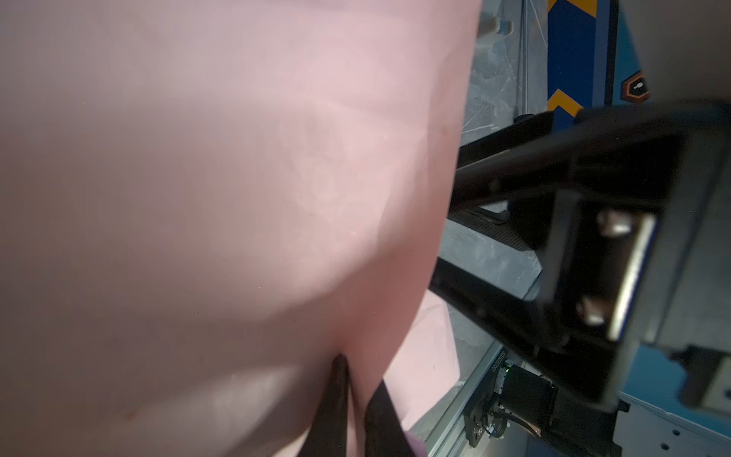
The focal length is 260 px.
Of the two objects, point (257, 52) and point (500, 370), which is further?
point (500, 370)

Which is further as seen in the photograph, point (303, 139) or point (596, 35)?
point (596, 35)

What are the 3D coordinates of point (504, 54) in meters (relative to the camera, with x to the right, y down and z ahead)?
(0.189, -0.202, 0.326)

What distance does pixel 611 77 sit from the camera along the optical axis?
1.408 feet

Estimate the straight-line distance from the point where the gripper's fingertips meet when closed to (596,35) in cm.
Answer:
62.3

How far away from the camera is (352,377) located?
84 mm

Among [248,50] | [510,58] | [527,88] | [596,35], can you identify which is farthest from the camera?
[596,35]

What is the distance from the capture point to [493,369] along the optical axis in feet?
1.26

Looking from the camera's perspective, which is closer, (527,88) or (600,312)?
(600,312)

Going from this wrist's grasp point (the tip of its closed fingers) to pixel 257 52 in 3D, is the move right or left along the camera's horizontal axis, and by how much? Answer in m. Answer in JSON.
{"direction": "left", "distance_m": 0.019}

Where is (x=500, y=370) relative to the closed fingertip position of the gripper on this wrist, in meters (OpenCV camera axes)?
(0.221, 0.159, 0.298)

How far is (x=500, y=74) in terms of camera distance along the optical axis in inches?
12.76

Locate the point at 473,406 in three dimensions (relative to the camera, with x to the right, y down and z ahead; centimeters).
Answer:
(16.2, 23.6, 35.4)

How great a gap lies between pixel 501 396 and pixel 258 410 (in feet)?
1.43

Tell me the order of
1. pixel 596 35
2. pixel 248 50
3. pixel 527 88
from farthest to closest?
pixel 596 35, pixel 527 88, pixel 248 50

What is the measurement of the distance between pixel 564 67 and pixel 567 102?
0.187 feet

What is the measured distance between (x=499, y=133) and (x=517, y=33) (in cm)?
35.5

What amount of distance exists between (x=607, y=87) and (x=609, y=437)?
487 millimetres

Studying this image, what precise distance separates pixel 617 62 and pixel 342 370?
24.40 inches

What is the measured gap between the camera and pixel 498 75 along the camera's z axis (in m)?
0.32

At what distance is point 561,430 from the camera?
12.34 inches

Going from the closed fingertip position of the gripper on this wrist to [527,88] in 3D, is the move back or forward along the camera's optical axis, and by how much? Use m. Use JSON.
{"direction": "forward", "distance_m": 0.282}

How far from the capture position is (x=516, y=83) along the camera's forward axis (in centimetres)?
35.5

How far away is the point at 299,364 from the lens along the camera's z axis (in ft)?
0.28

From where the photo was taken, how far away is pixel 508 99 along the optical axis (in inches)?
13.58

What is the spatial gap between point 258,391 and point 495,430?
46.5 centimetres

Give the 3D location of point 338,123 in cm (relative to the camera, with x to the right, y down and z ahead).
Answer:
(-0.4, -2.2, 5.9)
